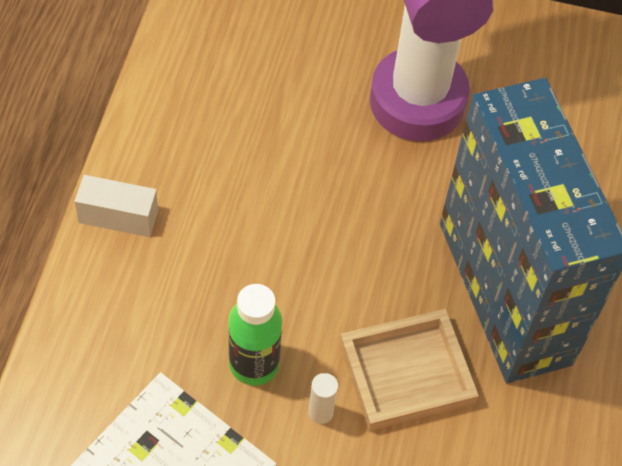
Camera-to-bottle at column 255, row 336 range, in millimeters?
1106 millimetres.
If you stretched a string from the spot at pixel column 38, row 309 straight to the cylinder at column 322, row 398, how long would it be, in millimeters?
276 millimetres.
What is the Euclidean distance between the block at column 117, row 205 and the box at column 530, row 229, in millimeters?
388 millimetres.
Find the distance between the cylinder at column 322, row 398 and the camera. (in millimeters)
1120 millimetres.
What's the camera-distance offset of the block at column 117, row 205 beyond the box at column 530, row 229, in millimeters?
180 millimetres.
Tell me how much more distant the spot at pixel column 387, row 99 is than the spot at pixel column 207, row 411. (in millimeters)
172 millimetres.
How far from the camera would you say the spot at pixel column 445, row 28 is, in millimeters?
1182 millimetres.
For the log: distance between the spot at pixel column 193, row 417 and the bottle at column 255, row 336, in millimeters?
89 millimetres.
